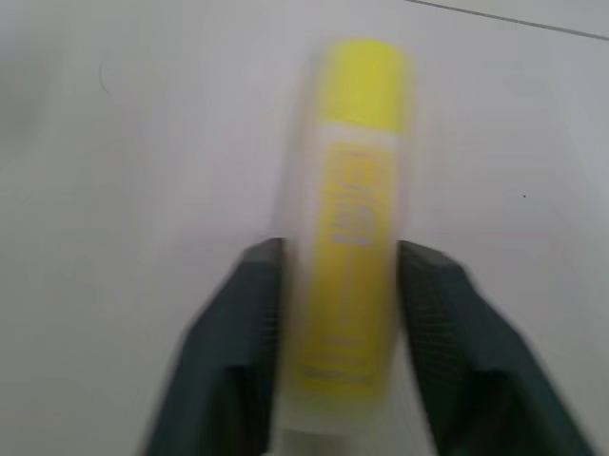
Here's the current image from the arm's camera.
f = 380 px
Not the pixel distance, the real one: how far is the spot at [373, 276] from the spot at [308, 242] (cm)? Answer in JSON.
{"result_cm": 1.7}
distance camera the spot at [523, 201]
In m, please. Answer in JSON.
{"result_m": 0.122}
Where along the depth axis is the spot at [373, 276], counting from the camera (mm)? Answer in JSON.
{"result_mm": 86}
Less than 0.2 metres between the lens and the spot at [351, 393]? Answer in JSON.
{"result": true}
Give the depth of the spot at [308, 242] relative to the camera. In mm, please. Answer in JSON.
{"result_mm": 89}
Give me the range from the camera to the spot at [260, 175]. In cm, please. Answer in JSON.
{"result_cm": 12.2}
